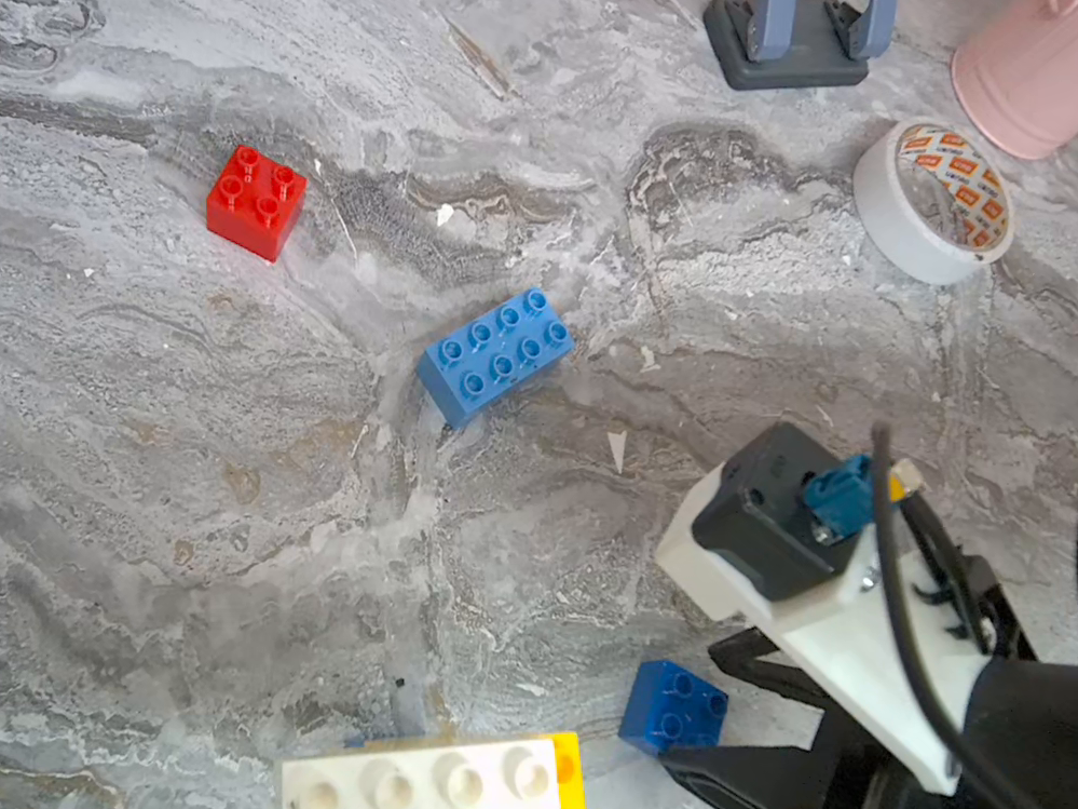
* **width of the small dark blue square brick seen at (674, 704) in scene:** 39 mm.
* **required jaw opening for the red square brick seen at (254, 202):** 34 mm.
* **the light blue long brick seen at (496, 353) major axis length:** 66 mm.
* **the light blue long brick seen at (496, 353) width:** 32 mm.
